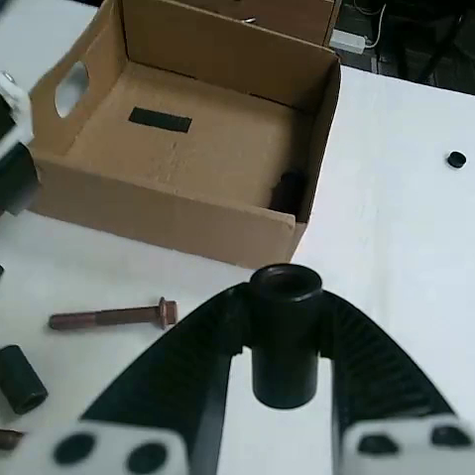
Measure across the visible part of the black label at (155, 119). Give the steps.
Physical span ≈ 5.0 cm
Edges: (130, 114), (190, 126)
Apparent span = √((190 - 130)² + (126 - 114)²) = 61 px
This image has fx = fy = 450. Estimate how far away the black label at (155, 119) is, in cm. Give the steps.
Distance = focal length · physical span / apparent span = 450 · 5.0 / 61 = 36.9 cm
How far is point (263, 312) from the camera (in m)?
0.123
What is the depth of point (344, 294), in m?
0.322
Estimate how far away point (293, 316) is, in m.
0.122
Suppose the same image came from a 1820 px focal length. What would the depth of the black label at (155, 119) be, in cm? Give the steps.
Distance = focal length · physical span / apparent span = 1820 · 5.0 / 61 = 149.2 cm
